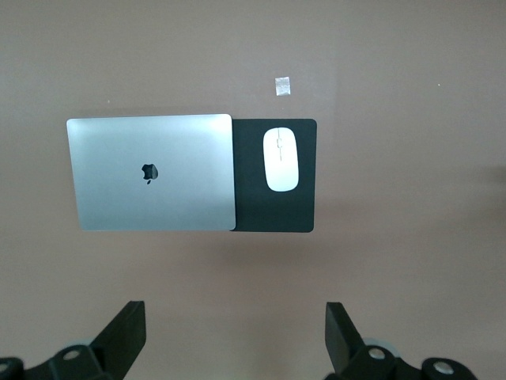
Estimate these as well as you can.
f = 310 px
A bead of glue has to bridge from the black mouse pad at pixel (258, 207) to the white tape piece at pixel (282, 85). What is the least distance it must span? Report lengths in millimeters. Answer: 40 mm.
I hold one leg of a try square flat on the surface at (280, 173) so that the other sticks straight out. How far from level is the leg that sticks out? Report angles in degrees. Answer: 89°.
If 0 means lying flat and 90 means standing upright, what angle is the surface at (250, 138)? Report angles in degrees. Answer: 1°.
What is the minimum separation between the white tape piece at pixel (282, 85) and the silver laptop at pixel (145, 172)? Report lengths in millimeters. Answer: 89 mm.
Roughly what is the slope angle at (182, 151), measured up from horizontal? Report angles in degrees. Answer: 1°.
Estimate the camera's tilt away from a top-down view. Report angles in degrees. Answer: 11°.
